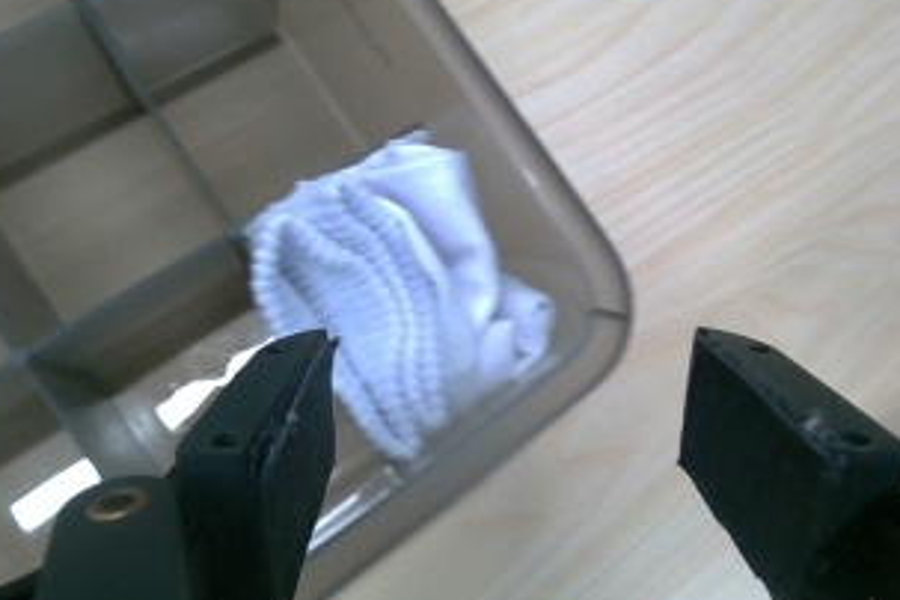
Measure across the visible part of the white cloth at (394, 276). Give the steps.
True size ≈ 6.5 cm
Edges: (320, 180), (483, 392)
Size in pixels = √((483 - 320)² + (392 - 180)²) = 267 px
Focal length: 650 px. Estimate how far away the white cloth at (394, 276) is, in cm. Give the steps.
Distance from the camera = focal length × true size / size in pixels = 650 × 6.5 / 267 = 15.8 cm
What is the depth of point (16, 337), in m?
0.158
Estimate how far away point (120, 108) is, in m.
0.213
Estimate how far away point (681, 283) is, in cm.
24.0
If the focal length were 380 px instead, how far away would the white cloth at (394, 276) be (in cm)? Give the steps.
Distance from the camera = focal length × true size / size in pixels = 380 × 6.5 / 267 = 9.3 cm
